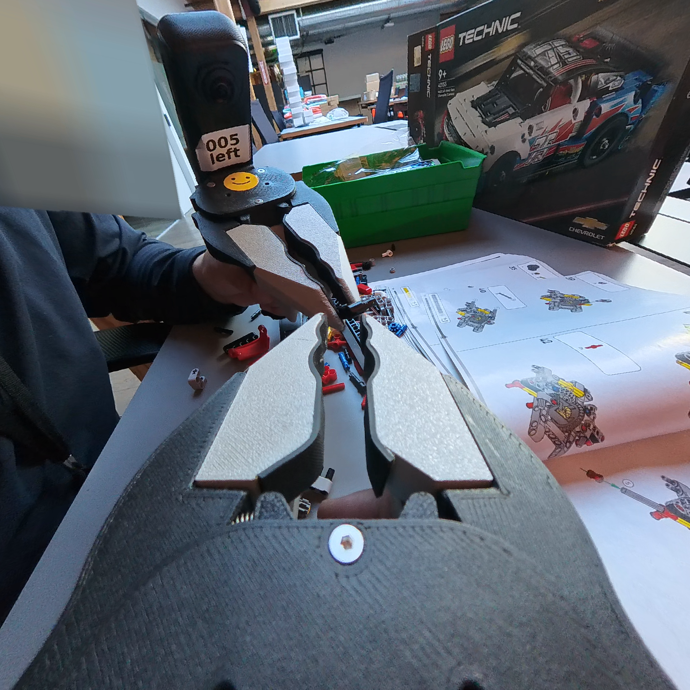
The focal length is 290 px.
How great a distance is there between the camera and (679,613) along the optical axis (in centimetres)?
12.2

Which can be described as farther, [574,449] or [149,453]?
[149,453]

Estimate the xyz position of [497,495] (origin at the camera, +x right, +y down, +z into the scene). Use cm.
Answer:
(3.2, 3.2, 6.2)

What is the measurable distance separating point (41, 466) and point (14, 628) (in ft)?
0.306

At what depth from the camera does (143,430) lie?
0.252 m

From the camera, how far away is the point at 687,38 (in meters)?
0.252

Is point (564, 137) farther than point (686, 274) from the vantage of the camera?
Yes

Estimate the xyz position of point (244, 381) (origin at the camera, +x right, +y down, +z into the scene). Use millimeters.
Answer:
(-32, 12, 92)

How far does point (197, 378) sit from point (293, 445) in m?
0.240

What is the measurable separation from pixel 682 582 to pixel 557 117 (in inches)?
18.74

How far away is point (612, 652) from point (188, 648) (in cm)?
6.0

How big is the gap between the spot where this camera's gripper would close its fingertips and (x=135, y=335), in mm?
370

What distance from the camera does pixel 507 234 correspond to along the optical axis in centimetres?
43.6

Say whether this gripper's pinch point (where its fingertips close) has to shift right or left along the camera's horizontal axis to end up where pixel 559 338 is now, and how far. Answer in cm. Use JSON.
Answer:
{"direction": "right", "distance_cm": 15.9}

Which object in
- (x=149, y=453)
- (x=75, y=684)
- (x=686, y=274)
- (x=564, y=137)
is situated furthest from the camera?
(x=564, y=137)

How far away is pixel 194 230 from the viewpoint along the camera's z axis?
350.5 cm

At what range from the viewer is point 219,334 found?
35.1cm

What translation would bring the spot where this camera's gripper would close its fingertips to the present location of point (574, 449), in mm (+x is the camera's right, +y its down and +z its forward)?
(128, 72, 9)

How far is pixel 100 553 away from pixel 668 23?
0.508m

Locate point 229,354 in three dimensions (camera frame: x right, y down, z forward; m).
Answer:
(-0.124, 0.010, 0.309)

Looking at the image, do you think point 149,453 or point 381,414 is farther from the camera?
point 149,453

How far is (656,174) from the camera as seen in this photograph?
0.313 metres

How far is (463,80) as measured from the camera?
47.1 cm

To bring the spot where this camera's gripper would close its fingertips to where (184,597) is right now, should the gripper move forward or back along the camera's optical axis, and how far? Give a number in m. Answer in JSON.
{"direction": "back", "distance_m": 0.109}

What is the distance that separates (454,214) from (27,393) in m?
0.520

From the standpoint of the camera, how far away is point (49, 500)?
0.211 meters

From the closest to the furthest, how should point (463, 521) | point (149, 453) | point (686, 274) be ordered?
1. point (463, 521)
2. point (149, 453)
3. point (686, 274)
